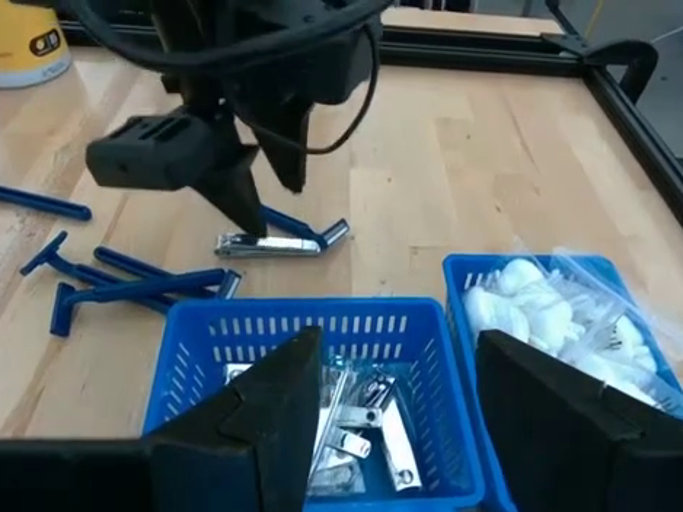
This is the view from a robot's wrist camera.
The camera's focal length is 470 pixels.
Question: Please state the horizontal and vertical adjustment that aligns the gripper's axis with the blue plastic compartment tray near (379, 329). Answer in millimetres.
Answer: right by 7 mm and down by 80 mm

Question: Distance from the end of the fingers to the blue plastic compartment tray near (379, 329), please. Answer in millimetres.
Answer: around 175 mm

